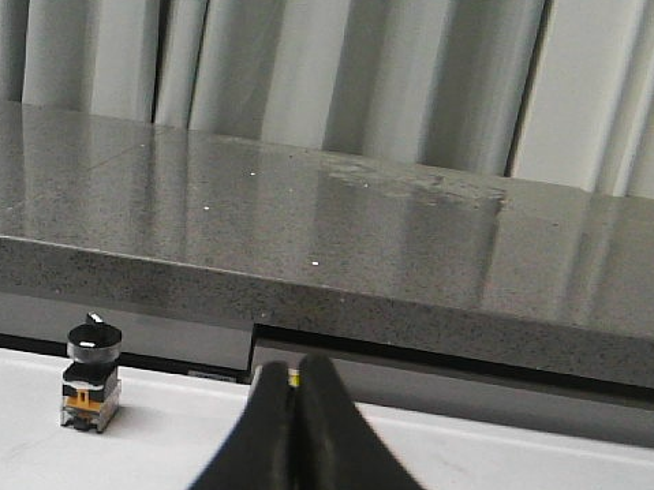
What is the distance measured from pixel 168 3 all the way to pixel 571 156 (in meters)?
0.70

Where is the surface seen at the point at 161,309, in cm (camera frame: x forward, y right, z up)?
(52.1, -12.9, -5.0)

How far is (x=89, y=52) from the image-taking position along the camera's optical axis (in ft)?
3.64

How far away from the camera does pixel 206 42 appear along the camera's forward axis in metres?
1.08

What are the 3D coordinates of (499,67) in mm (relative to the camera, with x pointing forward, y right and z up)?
(1097, 276, 286)

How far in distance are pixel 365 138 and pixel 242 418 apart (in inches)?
43.62

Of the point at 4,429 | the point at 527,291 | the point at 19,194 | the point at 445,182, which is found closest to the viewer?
the point at 4,429

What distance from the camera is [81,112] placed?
3.702ft

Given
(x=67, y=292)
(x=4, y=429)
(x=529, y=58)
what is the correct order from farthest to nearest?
(x=529, y=58) → (x=67, y=292) → (x=4, y=429)

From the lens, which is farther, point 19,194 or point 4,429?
point 19,194

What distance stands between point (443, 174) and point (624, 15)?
0.36 metres

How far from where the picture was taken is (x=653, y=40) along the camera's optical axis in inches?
41.63

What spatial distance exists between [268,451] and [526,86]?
1118 millimetres

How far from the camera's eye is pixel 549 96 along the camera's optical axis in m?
1.10

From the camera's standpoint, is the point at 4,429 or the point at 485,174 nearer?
the point at 4,429

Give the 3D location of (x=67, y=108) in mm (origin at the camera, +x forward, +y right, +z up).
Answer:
(1136, -447, 235)

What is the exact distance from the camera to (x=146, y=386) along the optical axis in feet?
1.69

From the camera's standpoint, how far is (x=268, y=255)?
55.9 centimetres

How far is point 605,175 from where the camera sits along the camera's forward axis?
3.705 feet

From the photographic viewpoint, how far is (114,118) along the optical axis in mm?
1113

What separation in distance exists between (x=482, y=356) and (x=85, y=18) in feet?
2.96

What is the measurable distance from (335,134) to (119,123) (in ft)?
1.18
